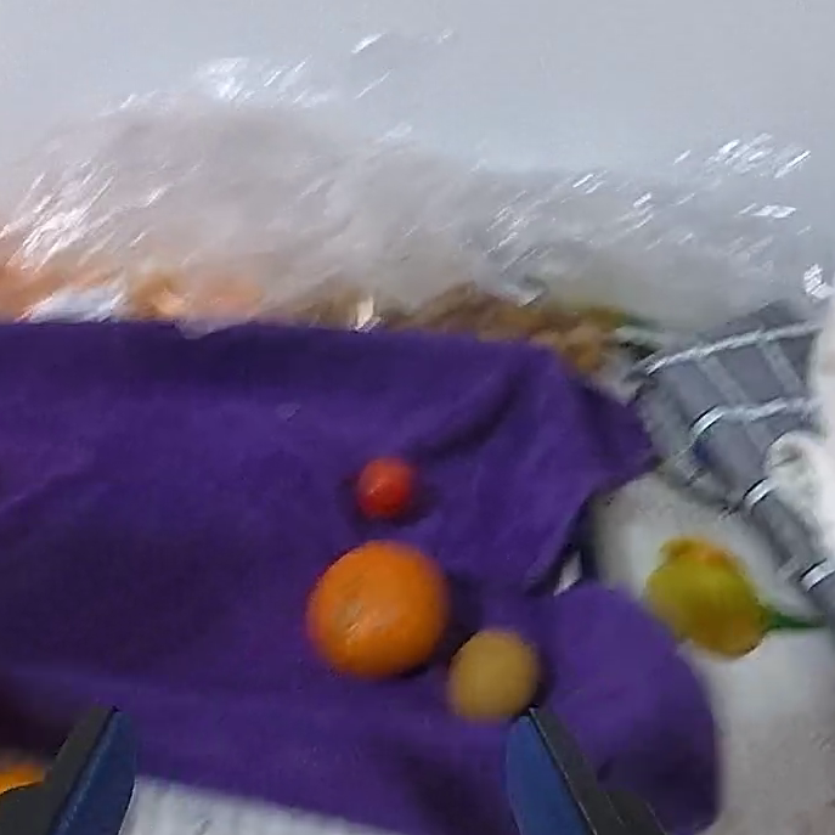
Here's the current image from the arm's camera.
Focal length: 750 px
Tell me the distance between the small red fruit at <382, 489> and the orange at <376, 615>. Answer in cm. 7.1 centimetres or so.
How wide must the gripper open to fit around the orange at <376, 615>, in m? Maybe 0.042 metres.
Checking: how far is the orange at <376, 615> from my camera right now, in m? The depth is 0.216 metres.
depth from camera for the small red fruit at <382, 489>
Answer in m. The camera is 0.275 metres from the small red fruit at <382, 489>.
